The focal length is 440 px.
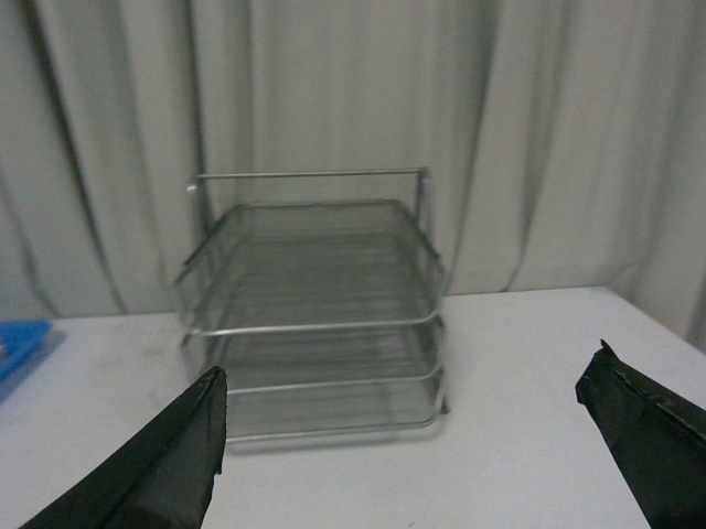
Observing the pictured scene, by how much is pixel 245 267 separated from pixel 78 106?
1.012 ft

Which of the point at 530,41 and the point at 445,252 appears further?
the point at 445,252

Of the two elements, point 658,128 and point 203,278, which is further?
point 658,128

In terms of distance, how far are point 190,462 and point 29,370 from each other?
0.692 meters

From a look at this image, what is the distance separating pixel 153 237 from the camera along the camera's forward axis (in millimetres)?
688

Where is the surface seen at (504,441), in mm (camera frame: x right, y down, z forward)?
(167, 190, 483)

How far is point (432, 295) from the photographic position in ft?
1.505

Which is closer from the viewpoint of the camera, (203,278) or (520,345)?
(203,278)

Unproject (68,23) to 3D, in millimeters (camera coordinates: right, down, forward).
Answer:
(-351, -304, 537)

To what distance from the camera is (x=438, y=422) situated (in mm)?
510

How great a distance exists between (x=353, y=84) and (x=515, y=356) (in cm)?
44.9

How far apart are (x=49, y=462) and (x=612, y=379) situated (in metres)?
0.568

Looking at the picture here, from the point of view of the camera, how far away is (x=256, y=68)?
0.587 meters

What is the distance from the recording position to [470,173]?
0.685 meters

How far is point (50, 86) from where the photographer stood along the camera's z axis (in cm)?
58.2

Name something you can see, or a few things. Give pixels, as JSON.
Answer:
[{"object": "rack", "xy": [314, 309]}]

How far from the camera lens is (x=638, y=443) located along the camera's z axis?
8.4 cm

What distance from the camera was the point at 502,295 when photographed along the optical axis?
79.3 cm
